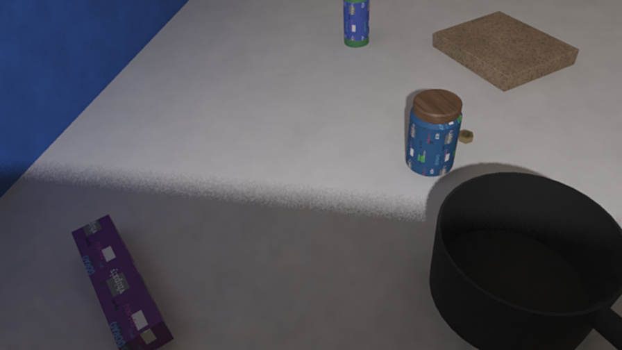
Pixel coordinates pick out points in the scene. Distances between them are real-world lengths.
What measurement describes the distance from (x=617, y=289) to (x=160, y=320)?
429 millimetres

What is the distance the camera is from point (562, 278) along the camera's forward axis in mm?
488

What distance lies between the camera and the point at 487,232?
539mm

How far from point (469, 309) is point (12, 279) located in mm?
529

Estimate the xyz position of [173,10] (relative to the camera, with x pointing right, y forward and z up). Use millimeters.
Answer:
(-331, 1072, 396)

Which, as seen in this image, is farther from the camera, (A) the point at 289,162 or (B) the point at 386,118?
(B) the point at 386,118

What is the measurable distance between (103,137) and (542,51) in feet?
2.508

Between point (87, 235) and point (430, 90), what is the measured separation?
466 mm

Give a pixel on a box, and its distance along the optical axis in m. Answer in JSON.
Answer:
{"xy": [505, 50], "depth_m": 0.791}

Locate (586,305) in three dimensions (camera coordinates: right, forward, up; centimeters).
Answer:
(28.5, 46.3, -13.5)

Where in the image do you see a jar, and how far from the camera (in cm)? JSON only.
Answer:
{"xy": [433, 132], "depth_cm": 56.1}

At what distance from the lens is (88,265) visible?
505 millimetres

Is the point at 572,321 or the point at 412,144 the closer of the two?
the point at 572,321

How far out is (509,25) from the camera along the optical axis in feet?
2.809

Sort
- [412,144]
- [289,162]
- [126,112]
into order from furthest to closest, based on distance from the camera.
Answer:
1. [126,112]
2. [289,162]
3. [412,144]

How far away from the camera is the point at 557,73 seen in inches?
30.67

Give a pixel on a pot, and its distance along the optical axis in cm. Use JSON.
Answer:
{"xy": [526, 264], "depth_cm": 50.3}

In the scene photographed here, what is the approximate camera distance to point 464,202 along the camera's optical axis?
19.57 inches

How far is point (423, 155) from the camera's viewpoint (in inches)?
23.30

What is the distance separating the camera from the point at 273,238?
56.3 cm
